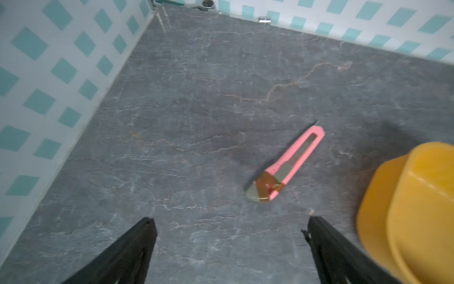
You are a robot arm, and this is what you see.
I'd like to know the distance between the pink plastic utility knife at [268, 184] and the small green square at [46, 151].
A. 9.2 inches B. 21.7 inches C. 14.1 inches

C

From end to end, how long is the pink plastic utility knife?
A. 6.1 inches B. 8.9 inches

A

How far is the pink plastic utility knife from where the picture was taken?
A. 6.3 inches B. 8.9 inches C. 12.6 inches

B

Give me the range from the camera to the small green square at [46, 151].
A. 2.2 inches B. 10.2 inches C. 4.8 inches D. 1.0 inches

B

